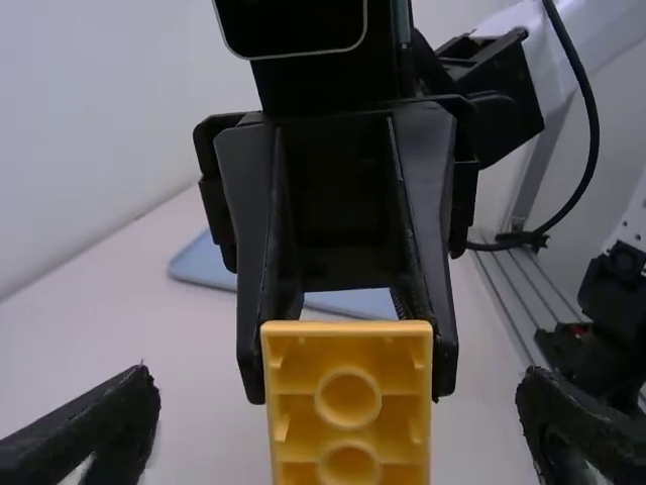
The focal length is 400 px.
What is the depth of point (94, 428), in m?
0.073
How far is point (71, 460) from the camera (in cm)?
6.7
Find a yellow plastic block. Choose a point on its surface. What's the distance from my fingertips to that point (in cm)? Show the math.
Where the fingertips would meet: pixel (333, 389), depth ≈ 9.5 cm
Yellow plastic block: pixel (348, 383), depth ≈ 7.3 cm
Ahead = object depth - fingertip depth = 7.3 - 9.5 = -2.2 cm
Right of the fingertips ≈ 0.3 cm
Down from the fingertips ≈ -0.9 cm
Distance = sqrt(ahead^2 + right^2 + down^2) = sqrt((-2.2)^2 + 0.3^2 + (-0.9)^2) = 2.4 cm
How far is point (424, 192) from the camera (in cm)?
9.9
